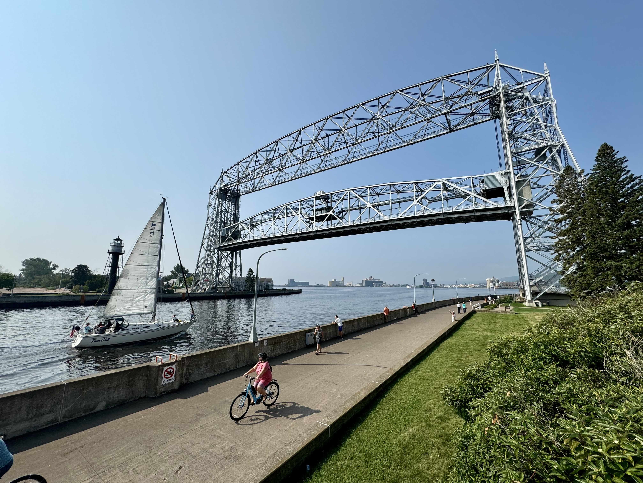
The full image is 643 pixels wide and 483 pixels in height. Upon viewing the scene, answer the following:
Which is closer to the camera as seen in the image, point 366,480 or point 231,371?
point 366,480

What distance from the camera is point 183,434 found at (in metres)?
6.58

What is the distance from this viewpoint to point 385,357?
13.4 metres

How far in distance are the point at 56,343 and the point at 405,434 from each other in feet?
107

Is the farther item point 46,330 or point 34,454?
point 46,330

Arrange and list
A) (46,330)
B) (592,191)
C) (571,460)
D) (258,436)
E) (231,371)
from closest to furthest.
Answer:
(571,460) → (258,436) → (231,371) → (592,191) → (46,330)

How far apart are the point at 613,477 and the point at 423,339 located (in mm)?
16544

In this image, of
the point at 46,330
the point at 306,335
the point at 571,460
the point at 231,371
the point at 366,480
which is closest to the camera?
the point at 571,460

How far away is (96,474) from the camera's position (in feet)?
17.2

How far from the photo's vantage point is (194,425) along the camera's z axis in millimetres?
7000

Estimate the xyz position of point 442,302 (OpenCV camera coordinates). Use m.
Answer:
(20.56, 10.31, 45.88)

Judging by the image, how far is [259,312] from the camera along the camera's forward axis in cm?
5153

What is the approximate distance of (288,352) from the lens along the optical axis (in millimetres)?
14609

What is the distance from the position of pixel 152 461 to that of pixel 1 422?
12.8ft

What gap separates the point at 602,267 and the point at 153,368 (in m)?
33.0

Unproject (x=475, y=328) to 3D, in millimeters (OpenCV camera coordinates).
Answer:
(11900, 6729, 20781)

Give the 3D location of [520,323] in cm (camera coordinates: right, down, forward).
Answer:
(1558, 645, 2109)

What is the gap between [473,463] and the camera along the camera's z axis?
3.84 m

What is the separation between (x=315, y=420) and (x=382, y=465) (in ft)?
7.28

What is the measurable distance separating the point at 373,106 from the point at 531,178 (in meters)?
29.4

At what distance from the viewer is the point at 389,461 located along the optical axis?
554cm

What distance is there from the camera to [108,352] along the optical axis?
2206cm

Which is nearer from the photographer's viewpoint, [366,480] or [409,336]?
[366,480]
